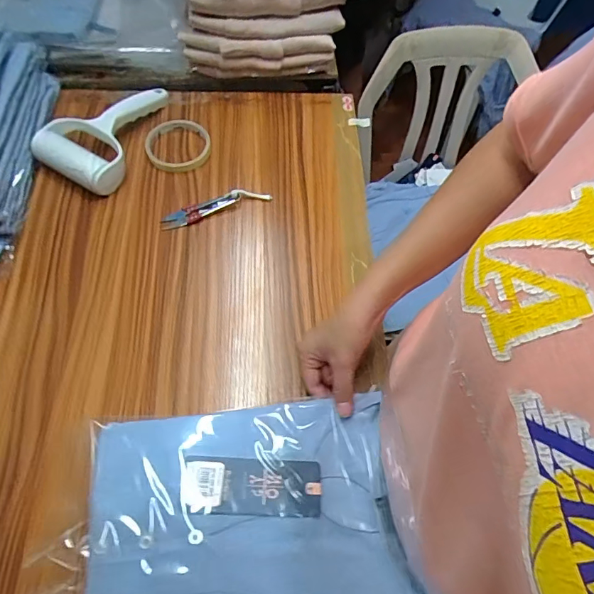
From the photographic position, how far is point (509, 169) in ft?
1.172

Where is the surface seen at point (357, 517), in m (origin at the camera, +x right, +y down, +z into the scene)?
(0.052, 0.190, 0.380)

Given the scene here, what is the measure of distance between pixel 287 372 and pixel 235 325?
0.261 feet

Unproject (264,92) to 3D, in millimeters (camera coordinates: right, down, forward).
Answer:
(-48, -305, 657)

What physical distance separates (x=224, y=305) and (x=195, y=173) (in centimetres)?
20.3

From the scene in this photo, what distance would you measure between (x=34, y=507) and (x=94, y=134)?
43.4 cm

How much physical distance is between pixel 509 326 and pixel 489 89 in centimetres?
162.0

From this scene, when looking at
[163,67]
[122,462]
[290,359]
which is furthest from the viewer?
[163,67]

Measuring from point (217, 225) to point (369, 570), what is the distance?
0.396 metres

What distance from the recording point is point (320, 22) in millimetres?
600

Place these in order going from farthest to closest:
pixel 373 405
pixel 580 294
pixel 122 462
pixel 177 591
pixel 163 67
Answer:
1. pixel 163 67
2. pixel 373 405
3. pixel 122 462
4. pixel 177 591
5. pixel 580 294

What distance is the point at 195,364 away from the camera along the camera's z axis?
46.5 cm

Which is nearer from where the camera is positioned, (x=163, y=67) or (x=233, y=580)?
(x=233, y=580)

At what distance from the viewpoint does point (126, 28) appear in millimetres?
664

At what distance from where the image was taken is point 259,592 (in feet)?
1.150

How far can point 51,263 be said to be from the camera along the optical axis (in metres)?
0.529

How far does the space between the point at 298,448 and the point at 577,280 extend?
0.293 m

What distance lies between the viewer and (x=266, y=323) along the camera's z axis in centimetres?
48.8

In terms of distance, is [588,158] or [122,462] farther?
[122,462]

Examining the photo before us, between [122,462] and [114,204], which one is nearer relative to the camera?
[122,462]

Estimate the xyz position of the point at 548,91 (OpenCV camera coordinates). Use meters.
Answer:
(0.166, -0.136, 0.292)

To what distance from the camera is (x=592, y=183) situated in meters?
0.172

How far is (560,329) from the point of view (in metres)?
0.172
